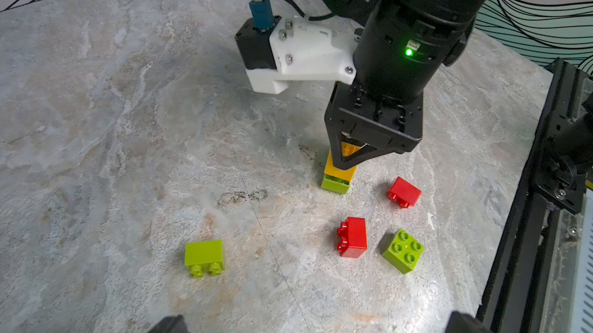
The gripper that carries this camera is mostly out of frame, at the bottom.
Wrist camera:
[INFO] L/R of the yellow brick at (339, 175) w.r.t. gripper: Right.
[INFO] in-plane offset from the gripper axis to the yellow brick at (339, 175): Right 1.1 in and down 2.2 in.
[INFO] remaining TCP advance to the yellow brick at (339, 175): 8.5 in.
